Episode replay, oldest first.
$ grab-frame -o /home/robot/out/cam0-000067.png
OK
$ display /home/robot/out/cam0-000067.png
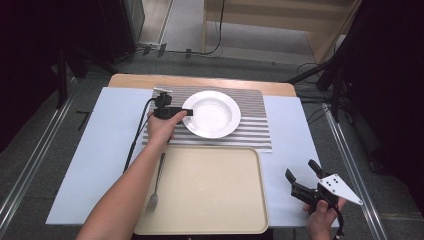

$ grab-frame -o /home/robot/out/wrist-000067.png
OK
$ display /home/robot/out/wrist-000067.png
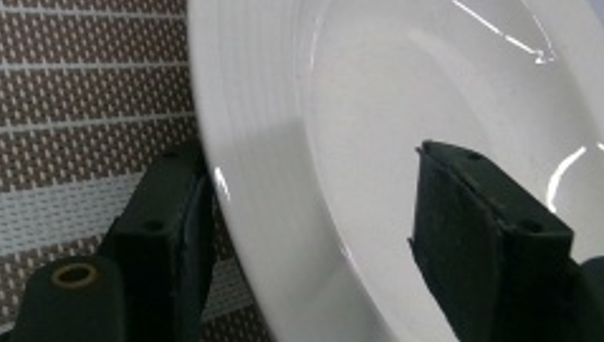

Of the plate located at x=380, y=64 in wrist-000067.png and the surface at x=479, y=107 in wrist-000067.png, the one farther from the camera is the surface at x=479, y=107 in wrist-000067.png.
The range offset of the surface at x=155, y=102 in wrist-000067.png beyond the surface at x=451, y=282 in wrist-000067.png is 0.032 m.
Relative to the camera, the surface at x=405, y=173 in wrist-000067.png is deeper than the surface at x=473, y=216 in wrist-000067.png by 0.084 m.
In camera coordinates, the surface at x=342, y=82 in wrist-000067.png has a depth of 0.156 m.
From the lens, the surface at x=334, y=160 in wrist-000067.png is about 0.147 m away.
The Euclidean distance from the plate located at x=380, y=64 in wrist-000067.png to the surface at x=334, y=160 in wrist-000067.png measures 0.042 m.
